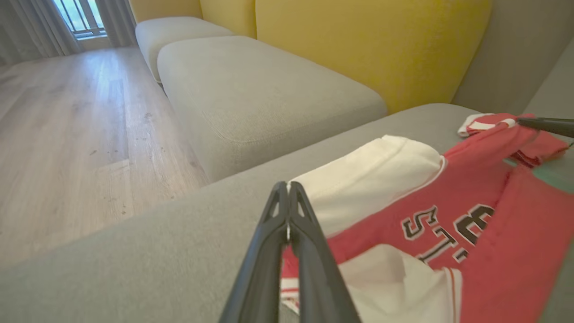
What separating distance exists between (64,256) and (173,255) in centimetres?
13.8

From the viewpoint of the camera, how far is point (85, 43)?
245.5cm

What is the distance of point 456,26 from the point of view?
22.57 inches

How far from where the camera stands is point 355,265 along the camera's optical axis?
217 mm

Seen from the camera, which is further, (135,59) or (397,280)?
(135,59)

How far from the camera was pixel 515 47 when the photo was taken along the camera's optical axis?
62.4 cm

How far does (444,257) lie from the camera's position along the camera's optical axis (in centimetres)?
22.4

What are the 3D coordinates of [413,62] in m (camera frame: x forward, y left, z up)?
(0.635, -0.374, 0.320)

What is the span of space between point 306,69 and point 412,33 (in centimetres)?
33.9

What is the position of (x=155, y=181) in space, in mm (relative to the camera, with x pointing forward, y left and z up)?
(871, 528, -43)

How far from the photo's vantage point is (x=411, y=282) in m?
0.196

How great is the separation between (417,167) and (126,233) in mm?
326

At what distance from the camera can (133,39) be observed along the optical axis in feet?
8.651

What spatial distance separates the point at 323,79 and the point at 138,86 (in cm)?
159.0

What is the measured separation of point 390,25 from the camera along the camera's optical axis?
2.124 feet

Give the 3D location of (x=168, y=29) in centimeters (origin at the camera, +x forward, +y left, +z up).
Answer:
(142.5, 79.4, 94.7)

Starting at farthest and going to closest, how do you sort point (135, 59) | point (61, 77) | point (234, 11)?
point (135, 59) → point (61, 77) → point (234, 11)

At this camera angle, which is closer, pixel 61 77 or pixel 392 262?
pixel 392 262

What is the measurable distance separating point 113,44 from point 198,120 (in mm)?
3063

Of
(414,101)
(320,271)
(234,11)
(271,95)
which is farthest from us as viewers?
(234,11)

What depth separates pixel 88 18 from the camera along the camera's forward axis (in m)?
2.428

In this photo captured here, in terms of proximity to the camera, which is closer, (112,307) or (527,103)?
(112,307)

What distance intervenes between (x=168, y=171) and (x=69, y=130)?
0.762 metres
